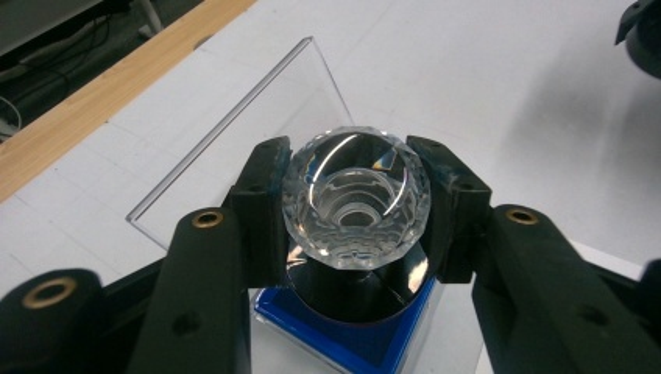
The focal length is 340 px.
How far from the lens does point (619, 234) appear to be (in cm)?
21.0

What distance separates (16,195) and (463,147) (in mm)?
350

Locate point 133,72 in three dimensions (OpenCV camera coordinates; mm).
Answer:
(-217, -126, 369)

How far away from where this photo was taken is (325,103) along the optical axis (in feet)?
0.746

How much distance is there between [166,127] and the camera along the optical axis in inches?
11.52

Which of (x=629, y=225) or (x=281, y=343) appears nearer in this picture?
(x=281, y=343)

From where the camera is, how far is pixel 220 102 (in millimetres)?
305

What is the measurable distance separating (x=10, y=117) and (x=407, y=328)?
1.760 metres

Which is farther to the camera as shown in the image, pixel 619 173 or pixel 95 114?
pixel 95 114

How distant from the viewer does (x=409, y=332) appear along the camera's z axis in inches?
6.86

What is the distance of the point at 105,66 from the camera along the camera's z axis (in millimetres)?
1474

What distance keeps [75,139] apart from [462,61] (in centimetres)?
37.0

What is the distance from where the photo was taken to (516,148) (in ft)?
0.827

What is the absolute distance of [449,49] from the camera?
0.323m

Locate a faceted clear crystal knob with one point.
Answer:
[354,194]

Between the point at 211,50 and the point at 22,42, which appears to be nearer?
the point at 211,50

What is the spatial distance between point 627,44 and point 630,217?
10.6cm

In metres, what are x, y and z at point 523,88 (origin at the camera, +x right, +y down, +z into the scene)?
(0.164, -0.085, 0.287)
